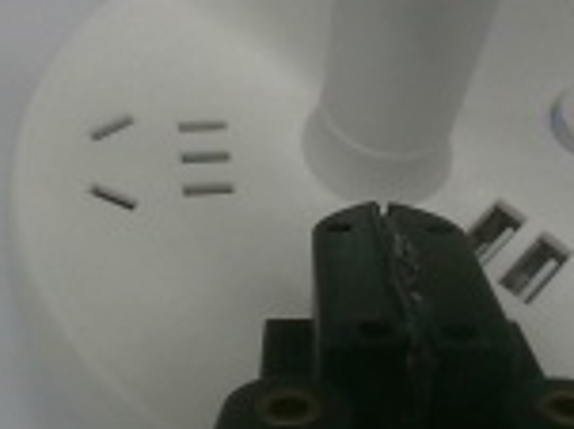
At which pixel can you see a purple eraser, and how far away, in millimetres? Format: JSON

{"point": null, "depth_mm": null}

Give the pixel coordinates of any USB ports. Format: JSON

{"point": [511, 252]}

